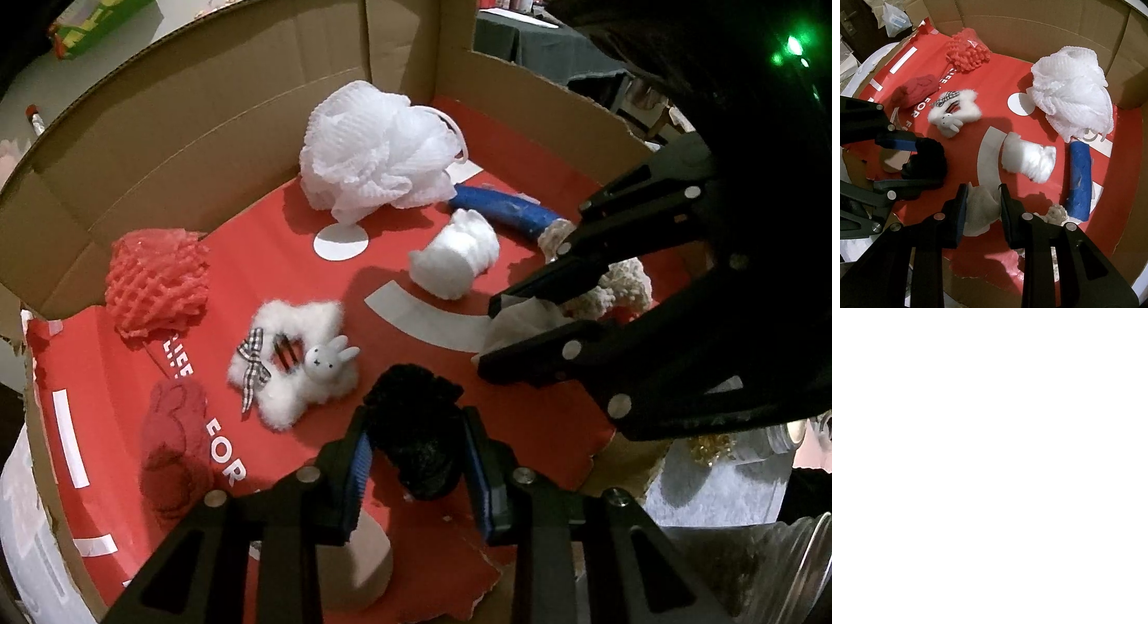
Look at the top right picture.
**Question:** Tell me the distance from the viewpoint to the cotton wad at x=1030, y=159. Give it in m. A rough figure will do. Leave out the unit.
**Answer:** 0.11

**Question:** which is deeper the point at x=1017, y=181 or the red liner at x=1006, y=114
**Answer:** red liner at x=1006, y=114

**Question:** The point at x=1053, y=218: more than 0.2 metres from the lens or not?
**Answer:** Nope.

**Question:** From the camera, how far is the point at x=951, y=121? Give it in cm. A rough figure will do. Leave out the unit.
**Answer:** 13

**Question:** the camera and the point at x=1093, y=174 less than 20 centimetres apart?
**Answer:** Yep.

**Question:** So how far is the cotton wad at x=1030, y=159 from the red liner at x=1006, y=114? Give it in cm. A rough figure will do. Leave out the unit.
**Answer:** 6

